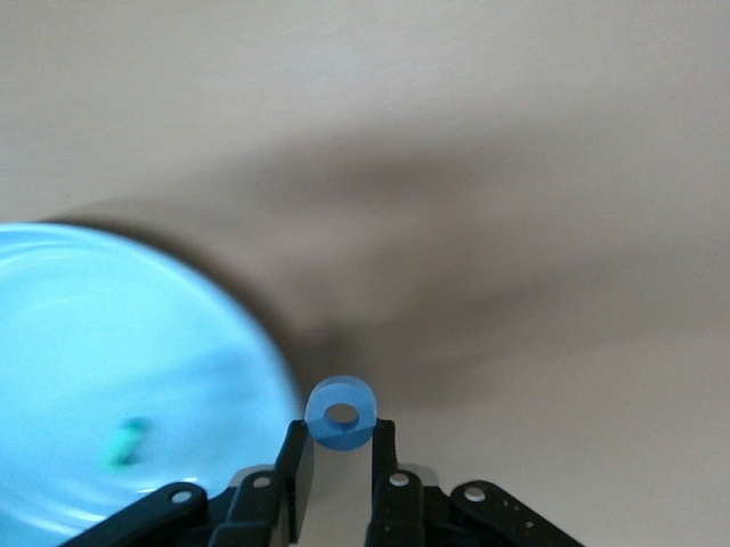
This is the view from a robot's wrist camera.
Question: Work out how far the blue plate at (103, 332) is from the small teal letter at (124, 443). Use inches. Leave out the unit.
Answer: 2.4

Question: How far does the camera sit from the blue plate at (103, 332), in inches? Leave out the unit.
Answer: 7.9

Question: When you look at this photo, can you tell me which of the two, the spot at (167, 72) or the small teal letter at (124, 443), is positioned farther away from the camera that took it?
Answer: small teal letter at (124, 443)

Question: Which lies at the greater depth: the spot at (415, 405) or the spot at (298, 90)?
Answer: spot at (415, 405)

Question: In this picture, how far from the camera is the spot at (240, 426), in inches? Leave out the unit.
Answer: 8.4

